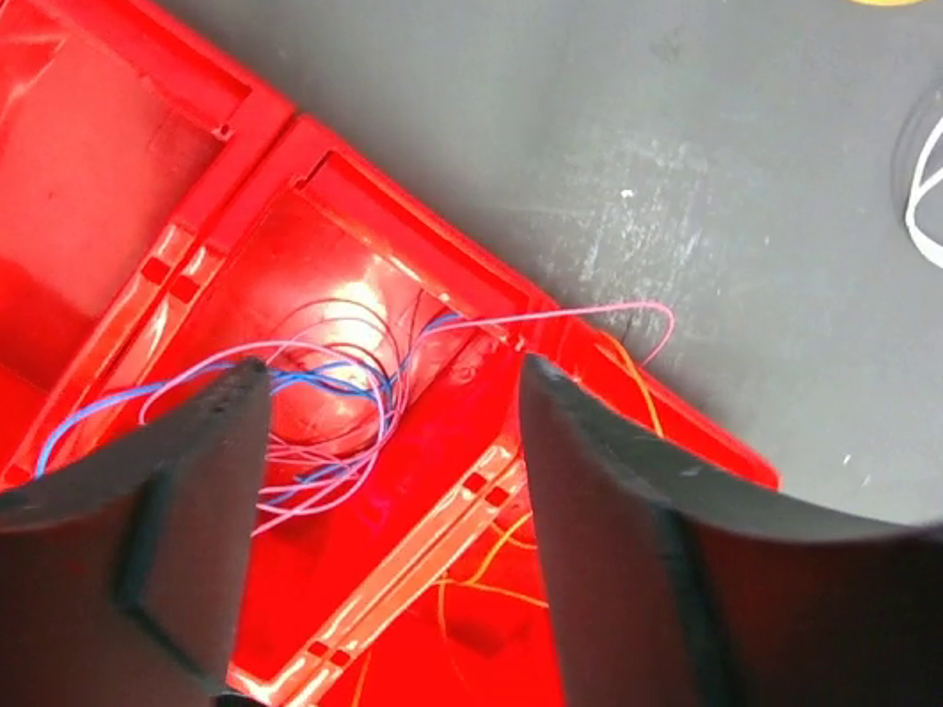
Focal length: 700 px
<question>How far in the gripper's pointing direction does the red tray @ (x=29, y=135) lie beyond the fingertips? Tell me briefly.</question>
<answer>0.135 m from the fingertips.</answer>
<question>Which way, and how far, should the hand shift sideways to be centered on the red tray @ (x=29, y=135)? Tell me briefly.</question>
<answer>Roughly 0.142 m to the left.</answer>
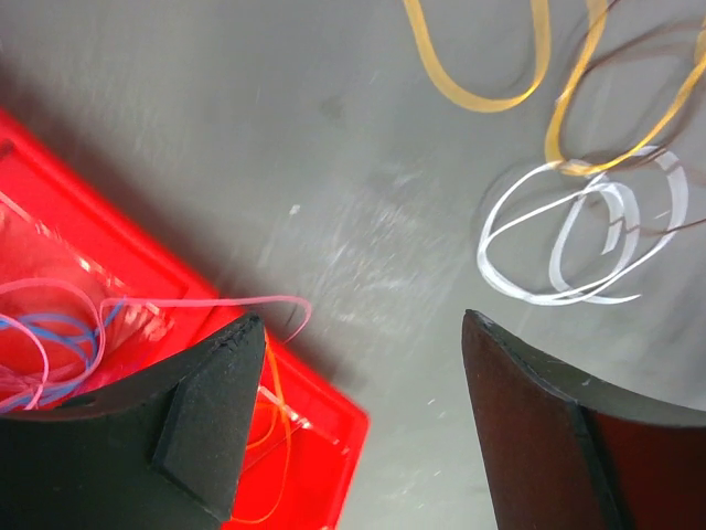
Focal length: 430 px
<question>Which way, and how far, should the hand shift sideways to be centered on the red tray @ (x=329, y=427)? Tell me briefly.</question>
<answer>Roughly 0.017 m to the left.</answer>
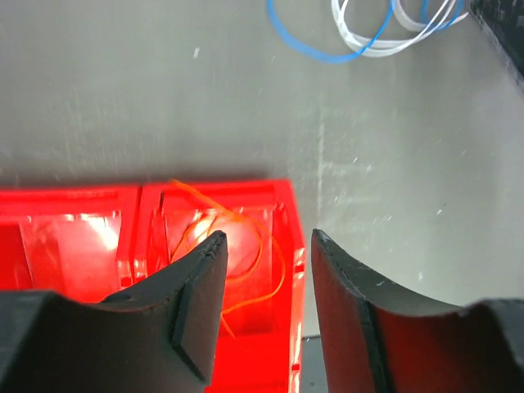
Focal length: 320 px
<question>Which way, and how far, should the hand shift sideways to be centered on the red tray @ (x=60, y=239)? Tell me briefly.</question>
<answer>Roughly 0.182 m to the left.</answer>
